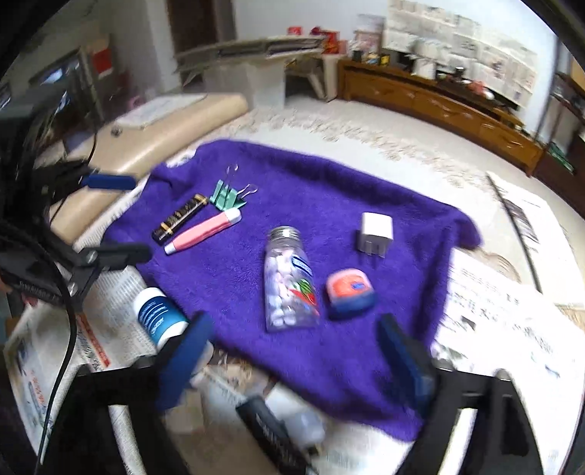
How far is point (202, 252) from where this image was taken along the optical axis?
22.6 cm

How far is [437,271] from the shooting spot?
17.1 centimetres

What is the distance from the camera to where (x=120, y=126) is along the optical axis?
0.455 meters

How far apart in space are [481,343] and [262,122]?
512 mm

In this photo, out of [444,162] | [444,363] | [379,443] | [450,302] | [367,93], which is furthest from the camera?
[367,93]

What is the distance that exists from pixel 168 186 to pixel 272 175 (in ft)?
0.444

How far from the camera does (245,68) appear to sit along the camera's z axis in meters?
1.094

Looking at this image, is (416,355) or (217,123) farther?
(217,123)

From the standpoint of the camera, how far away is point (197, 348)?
0.088 meters

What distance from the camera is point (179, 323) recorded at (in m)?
0.150

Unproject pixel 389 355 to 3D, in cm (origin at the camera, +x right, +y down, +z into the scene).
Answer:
(4.2, 5.1, 8.8)

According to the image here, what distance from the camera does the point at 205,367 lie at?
156 millimetres

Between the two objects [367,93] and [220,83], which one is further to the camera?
[367,93]

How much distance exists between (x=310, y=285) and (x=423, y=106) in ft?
6.323

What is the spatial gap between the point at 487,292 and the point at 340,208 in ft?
0.627

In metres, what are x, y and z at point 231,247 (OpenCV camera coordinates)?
(-0.061, 0.010, 0.228)

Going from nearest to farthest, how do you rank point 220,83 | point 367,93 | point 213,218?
1. point 213,218
2. point 220,83
3. point 367,93

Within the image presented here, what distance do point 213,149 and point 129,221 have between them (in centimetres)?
15.5

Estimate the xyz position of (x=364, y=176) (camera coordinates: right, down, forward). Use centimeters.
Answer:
(7.8, -6.8, 24.6)

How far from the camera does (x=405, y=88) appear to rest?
1.412 meters

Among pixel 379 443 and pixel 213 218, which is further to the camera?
pixel 213 218

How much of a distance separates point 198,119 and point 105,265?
0.401 metres

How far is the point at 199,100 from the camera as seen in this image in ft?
1.593
